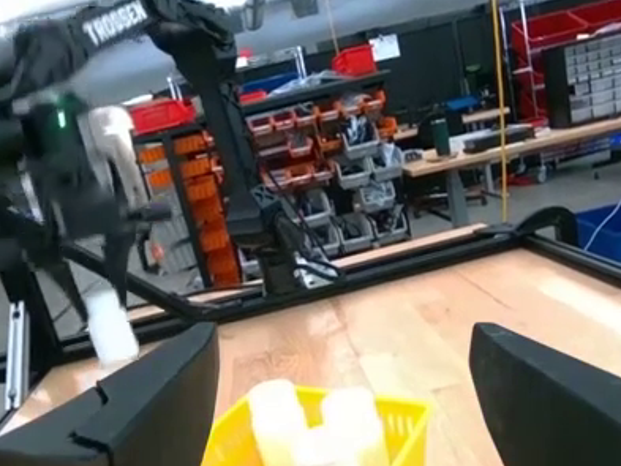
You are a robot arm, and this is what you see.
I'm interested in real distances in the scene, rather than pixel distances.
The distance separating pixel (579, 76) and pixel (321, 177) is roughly 3.9ft.
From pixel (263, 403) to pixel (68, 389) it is 1.2ft.
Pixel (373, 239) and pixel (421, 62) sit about 6.1ft from each other.
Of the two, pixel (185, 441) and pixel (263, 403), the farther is pixel (263, 403).
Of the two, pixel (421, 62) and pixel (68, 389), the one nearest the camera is pixel (68, 389).
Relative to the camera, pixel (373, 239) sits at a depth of 7.1ft.
